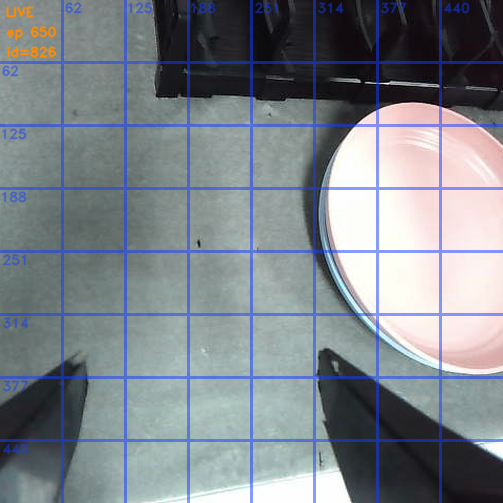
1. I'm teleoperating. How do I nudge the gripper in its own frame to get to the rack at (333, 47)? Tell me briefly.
You'd move 10.4 cm to the right, 9.1 cm up and 31.8 cm forward.
